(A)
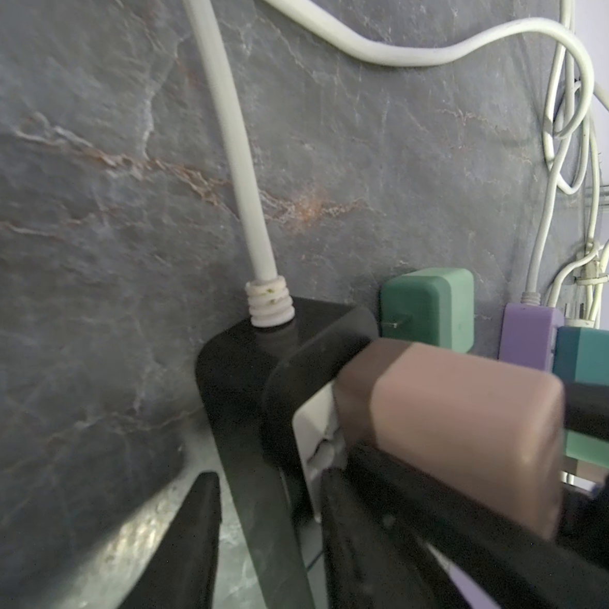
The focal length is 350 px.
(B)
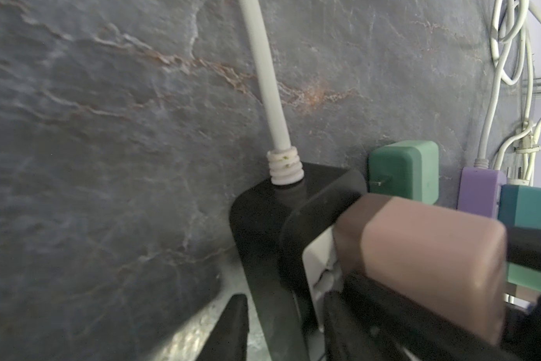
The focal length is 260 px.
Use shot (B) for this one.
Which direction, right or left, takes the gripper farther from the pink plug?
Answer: left
